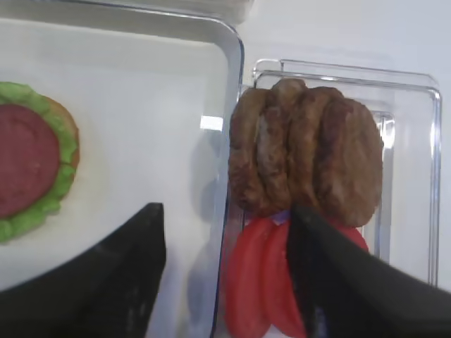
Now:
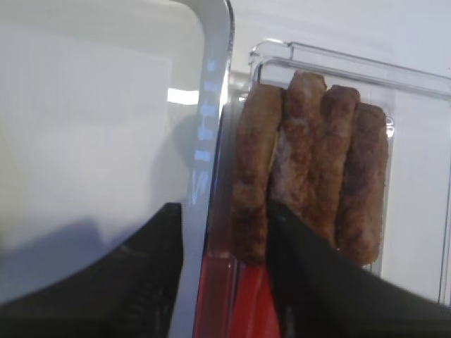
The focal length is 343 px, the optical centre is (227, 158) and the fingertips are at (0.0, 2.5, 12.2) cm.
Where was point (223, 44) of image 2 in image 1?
[236, 68]
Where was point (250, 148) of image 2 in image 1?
[238, 126]
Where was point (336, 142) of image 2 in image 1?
[305, 122]
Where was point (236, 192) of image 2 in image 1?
[230, 156]
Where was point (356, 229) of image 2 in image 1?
[327, 185]
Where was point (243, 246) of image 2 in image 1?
[237, 192]
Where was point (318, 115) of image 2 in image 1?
[293, 105]
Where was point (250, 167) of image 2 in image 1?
[238, 138]
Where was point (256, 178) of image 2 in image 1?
[242, 145]
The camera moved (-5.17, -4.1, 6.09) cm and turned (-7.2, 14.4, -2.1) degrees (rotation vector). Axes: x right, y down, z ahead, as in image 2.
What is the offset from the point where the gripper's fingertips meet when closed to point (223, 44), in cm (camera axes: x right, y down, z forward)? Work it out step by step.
Same point in image 1: (236, 68)
Lens distortion: small
Without the rotation = (236, 68) rotated by (7.2, -14.4, 2.1) degrees = (151, 16)
Parallax in x = 151 - 223 = -72 px
Pixels from centre = 151 - 227 = -76 px
Depth = (focal length × move right - pixels from centre × move ahead) / parallax = (343 × (-5.17) - (-76) × 6.09) / (-72) = (-1773.31 - (-462.84)) / (-72) = -1310.47 / (-72) = 18.2 cm
Right of the camera = (x - centre x) × depth / focal length = (223 - 227) × 18.2 / 343 = -0.2 cm
Down from the camera = (y - centre y) × depth / focal length = (44 - 158) × 18.2 / 343 = -6.0 cm
Offset = (right, down, depth) - fingertips = (-0.2, -6.0, 18.2) - (0.0, 2.5, 12.2) = (-0.2, -8.5, 6.0) cm
Would the fingertips close on that exact spot? no
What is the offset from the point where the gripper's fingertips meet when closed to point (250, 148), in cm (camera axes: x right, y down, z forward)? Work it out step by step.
Same point in image 1: (238, 126)
Lens distortion: small
Without the rotation = (238, 126) rotated by (7.2, -14.4, 2.1) degrees = (152, 79)
Parallax in x = 152 - 250 = -98 px
Pixels from centre = 152 - 227 = -75 px
Depth = (focal length × move right - pixels from centre × move ahead) / parallax = (343 × (-5.17) - (-75) × 6.09) / (-98) = (-1773.31 - (-456.75)) / (-98) = -1316.56 / (-98) = 13.4 cm
Right of the camera = (x - centre x) × depth / focal length = (250 - 227) × 13.4 / 343 = 0.9 cm
Down from the camera = (y - centre y) × depth / focal length = (148 - 158) × 13.4 / 343 = -0.4 cm
Offset = (right, down, depth) - fingertips = (0.9, -0.4, 13.4) - (0.0, 2.5, 12.2) = (0.9, -2.9, 1.2) cm
Would the fingertips close on that exact spot? no
